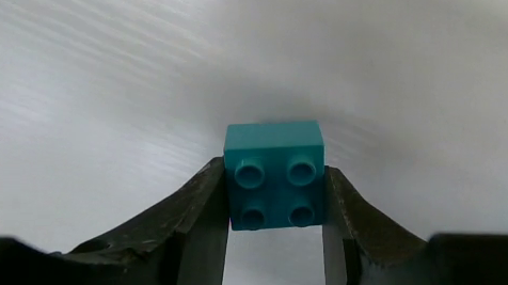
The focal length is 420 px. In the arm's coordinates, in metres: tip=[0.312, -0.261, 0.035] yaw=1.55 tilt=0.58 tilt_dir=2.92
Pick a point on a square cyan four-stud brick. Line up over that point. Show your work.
Square cyan four-stud brick: at (273, 160)
Where the gripper would land: (276, 174)
Offset right in the image ~ -0.002 m
Offset up in the image ~ 0.010 m
Image right, in the arm's axes = (cos(yaw), sin(yaw)) = (cos(1.55), sin(1.55)) = (0.021, 1.000)
Image up, in the arm's axes = (-sin(yaw), cos(yaw)) = (-1.000, 0.021)
Move = offset right * image right + offset up * image up = -0.002 * (0.021, 1.000) + 0.010 * (-1.000, 0.021) = (-0.010, -0.002) m
Goal = tip + move = (0.312, -0.261) + (-0.010, -0.002) = (0.302, -0.263) m
Length of the move = sqrt((-0.010)**2 + (-0.002)**2) = 0.010 m
Lined up before the move (within 0.02 m)? 0.010 < 0.02, so yes
